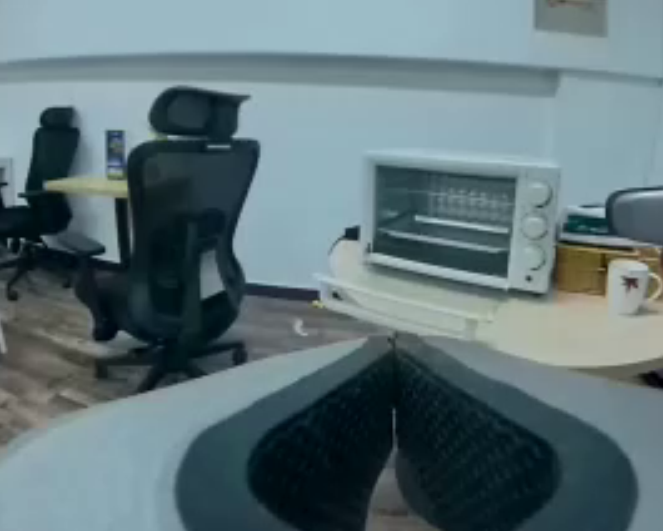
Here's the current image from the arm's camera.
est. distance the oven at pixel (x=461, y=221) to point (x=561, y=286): 0.32 m
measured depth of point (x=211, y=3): 1.78 m
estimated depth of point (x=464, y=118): 1.89 m
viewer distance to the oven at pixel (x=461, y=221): 0.97 m
